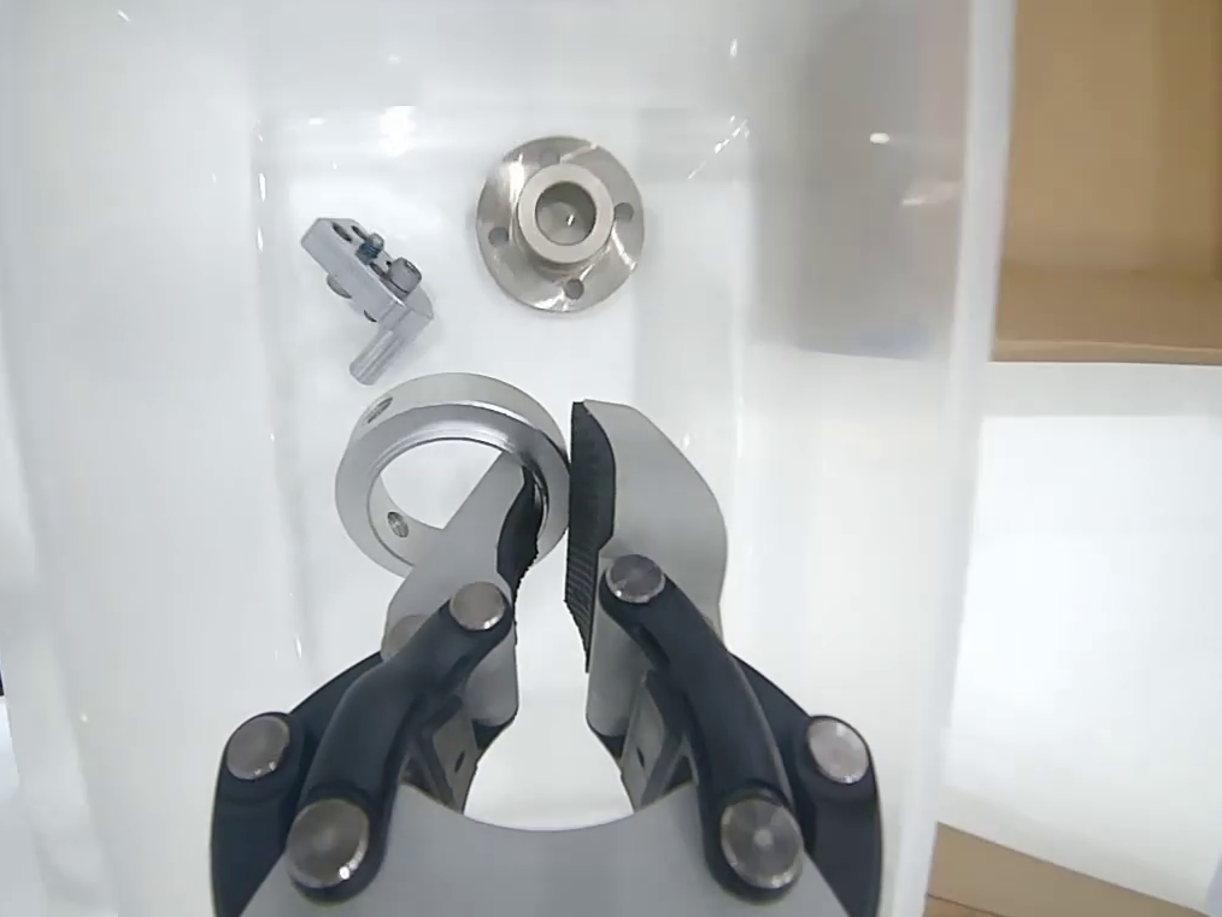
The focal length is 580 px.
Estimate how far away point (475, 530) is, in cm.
10.1
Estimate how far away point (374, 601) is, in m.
0.21
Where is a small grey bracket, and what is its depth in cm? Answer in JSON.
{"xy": [368, 283], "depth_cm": 17.8}
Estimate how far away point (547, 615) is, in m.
0.22
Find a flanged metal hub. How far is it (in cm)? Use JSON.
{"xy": [557, 222], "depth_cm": 18.5}
